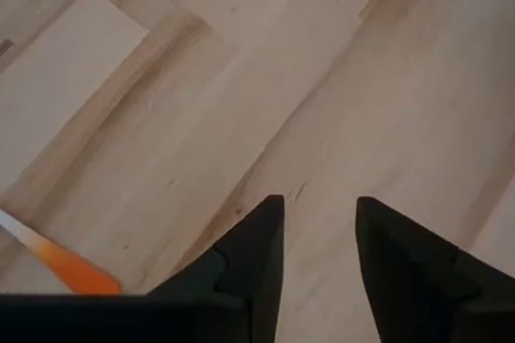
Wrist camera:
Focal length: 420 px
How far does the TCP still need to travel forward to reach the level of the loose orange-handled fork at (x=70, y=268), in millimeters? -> 83 millimeters.
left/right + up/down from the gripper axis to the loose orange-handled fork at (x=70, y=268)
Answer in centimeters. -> Left by 12.4 centimeters and down by 7.7 centimeters.
